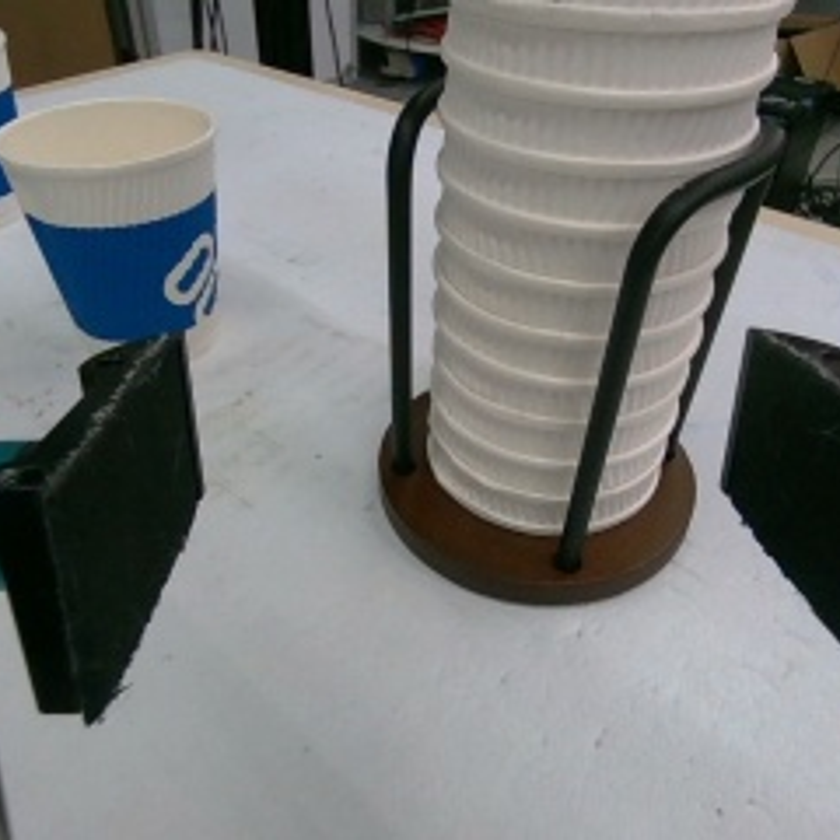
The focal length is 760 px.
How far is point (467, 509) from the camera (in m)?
0.24
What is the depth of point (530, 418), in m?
0.21
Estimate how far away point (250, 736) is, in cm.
19.5
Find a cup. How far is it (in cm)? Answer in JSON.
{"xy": [152, 243], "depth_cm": 27.7}
